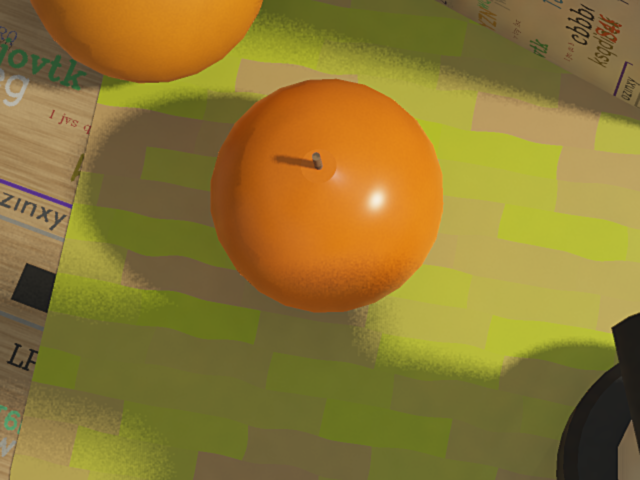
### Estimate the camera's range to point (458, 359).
Roughly 19.3 inches from the viewpoint.

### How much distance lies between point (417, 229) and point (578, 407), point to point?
That's roughly 2.9 inches.

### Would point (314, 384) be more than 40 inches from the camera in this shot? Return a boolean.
false

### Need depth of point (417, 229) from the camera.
It's about 17.6 inches away.

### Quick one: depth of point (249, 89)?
It's roughly 20.4 inches from the lens.

